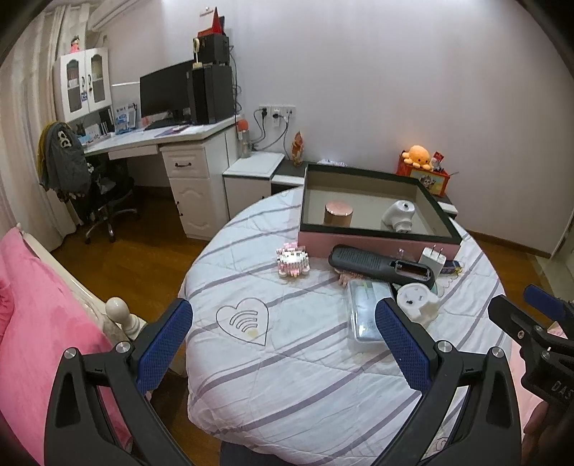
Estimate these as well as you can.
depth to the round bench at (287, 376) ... 193 mm
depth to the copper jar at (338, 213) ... 330 mm
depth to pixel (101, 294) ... 1025 mm
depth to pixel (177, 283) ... 1156 mm
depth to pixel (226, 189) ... 1318 mm
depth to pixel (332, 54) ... 977 mm
